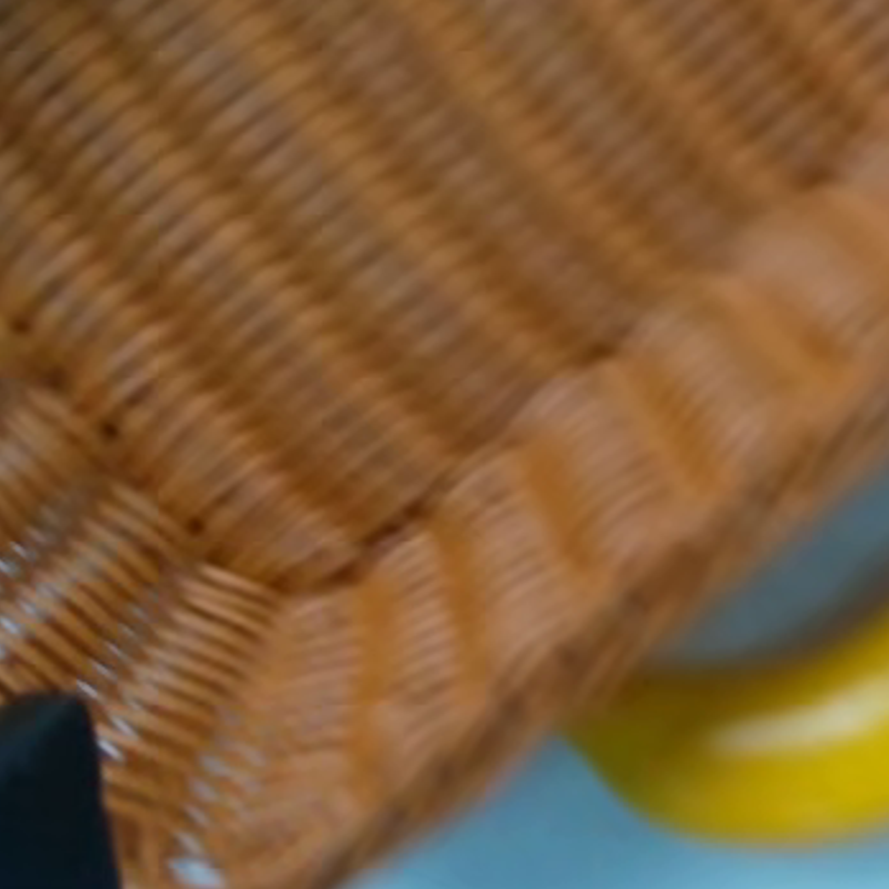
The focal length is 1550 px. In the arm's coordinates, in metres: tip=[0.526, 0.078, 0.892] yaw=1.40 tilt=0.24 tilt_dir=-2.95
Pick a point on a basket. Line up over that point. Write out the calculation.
Basket: at (675, 389)
Where the gripper would land: (707, 470)
Error right in the picture ≈ -0.006 m
Error up in the picture ≈ 0.001 m
Picture right, in the arm's axes = (cos(yaw), sin(yaw)) = (cos(1.40), sin(1.40)) = (0.170, 0.985)
Picture up, in the arm's axes = (-sin(yaw), cos(yaw)) = (-0.985, 0.170)
Move = error right * picture right + error up * picture up = -0.006 * (0.170, 0.985) + 0.001 * (-0.985, 0.170) = (-0.002, -0.006) m
Goal = tip + move = (0.526, 0.078) + (-0.002, -0.006) = (0.524, 0.072) m
Length of the move = sqrt((-0.002)^2 + (-0.006)^2) = 0.006 m
Lined up before moving (within 0.02 m)? 0.006 < 0.02, so yes
